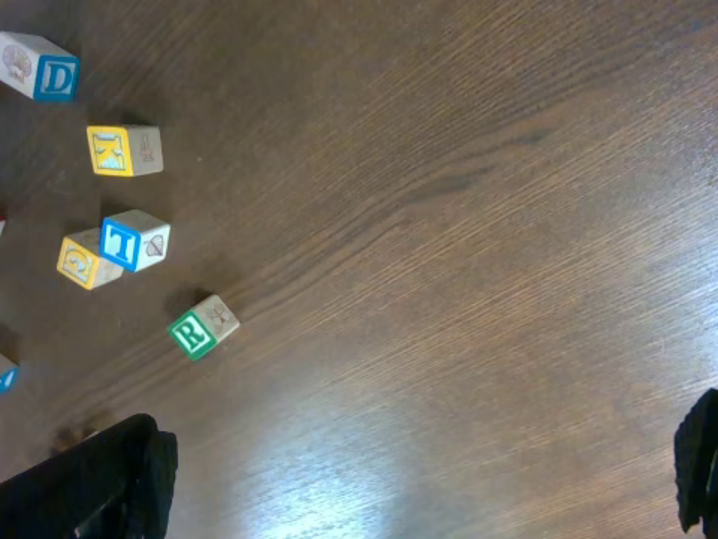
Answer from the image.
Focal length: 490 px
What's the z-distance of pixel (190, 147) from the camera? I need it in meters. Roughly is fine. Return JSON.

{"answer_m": 0.34}

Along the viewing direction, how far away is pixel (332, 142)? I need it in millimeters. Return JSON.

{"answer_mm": 308}

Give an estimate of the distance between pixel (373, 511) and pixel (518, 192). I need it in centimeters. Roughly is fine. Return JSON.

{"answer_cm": 28}

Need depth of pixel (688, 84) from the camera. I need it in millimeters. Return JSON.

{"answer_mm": 238}

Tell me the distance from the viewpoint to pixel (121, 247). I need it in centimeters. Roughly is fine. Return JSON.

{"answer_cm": 35}

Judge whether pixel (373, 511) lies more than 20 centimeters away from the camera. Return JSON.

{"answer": true}

